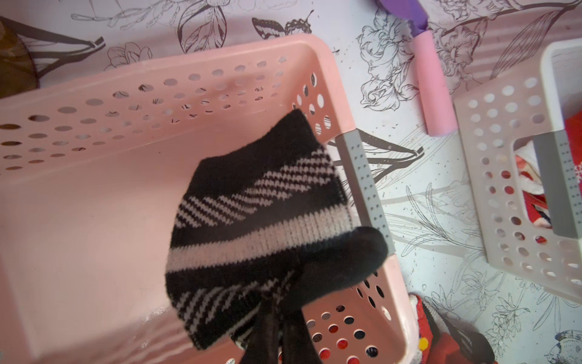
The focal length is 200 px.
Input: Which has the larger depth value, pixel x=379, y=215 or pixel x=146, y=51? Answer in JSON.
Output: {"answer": "pixel x=146, y=51"}
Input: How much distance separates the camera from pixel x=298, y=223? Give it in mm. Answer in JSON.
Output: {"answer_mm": 76}
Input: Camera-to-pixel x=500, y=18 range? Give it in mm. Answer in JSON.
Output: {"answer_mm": 261}
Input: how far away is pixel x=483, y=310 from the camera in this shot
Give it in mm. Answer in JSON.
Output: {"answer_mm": 238}
